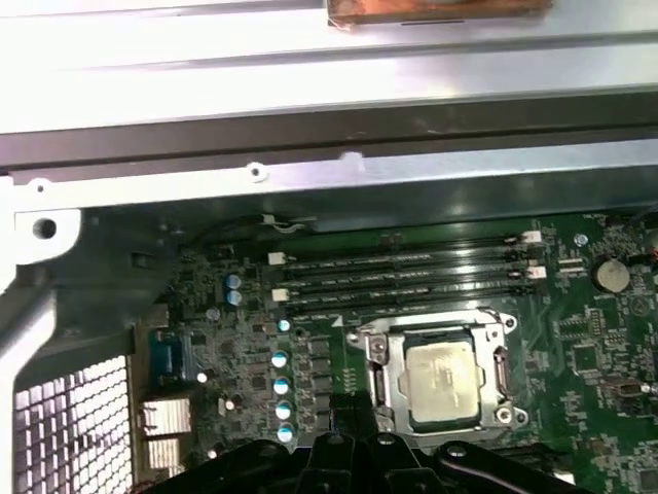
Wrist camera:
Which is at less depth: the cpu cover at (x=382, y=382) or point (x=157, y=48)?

The cpu cover at (x=382, y=382).

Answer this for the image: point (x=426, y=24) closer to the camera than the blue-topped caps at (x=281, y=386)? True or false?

False.

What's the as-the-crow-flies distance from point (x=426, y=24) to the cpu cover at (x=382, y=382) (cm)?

24.2 centimeters.

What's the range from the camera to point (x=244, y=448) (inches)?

4.3 inches.

